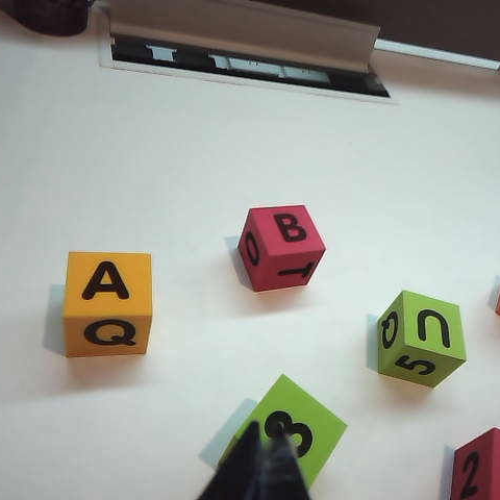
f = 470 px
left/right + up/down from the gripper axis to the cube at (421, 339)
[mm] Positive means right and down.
+90, +150
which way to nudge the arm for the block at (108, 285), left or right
left
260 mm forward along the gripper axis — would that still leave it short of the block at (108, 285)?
nope
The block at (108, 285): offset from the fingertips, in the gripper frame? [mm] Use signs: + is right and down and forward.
-120, +85, +186
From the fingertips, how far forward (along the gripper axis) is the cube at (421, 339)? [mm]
215
